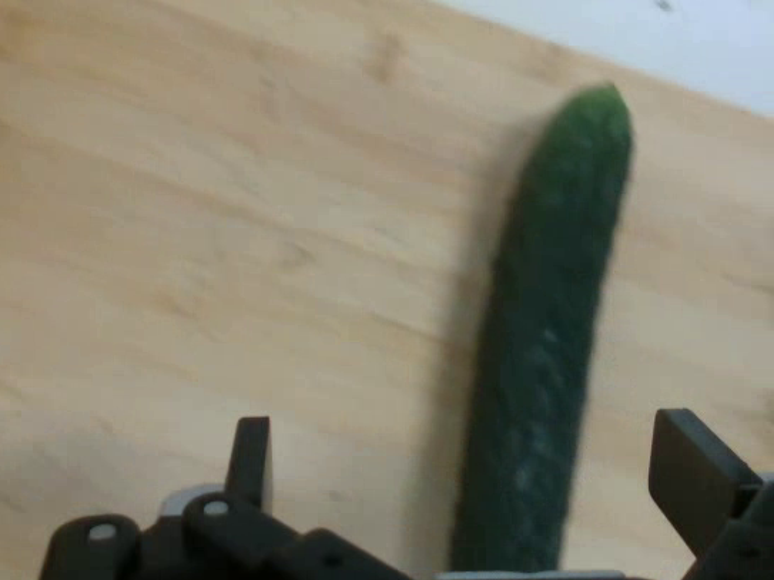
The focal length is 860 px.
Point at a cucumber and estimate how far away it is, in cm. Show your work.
Position in the image: (556, 238)
Endpoints: (485, 319), (592, 338)
Apparent size = √((592 - 485)² + (338 - 319)²) = 109 px
True size ≈ 3.7 cm
Depth = focal length · true size / apparent size = 860 · 3.7 / 109 = 29.2 cm
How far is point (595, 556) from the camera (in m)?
0.295
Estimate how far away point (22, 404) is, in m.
0.291
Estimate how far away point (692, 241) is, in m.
0.338
